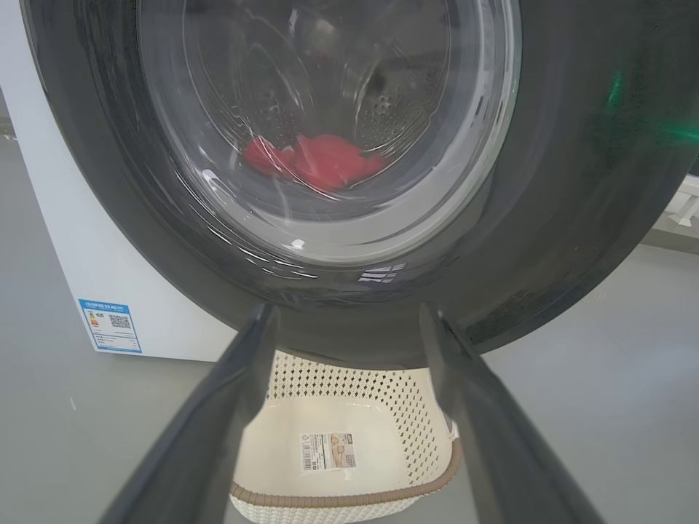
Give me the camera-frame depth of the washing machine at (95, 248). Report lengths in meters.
Its depth is about 0.43 m.
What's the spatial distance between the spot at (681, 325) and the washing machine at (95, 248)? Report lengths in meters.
They're about 1.30 m apart.
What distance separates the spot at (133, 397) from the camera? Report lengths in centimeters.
It's roughly 55 cm from the lens.
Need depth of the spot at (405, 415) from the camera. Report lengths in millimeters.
554 mm from the camera.
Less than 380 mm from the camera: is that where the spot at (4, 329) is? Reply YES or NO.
NO
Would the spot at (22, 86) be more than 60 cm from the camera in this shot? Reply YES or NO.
NO
